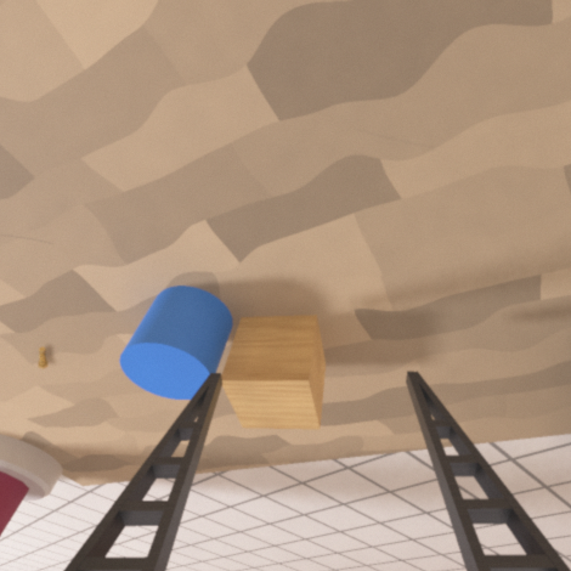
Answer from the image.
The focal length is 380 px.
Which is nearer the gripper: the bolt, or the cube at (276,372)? The cube
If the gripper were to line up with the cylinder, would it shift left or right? Left
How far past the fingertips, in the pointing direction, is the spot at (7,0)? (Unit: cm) 1.5 centimetres
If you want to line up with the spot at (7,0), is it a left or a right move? Left
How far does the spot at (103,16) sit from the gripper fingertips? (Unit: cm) 13.5 centimetres
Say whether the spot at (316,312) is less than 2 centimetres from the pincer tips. Nope
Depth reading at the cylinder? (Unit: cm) 15.0 centimetres
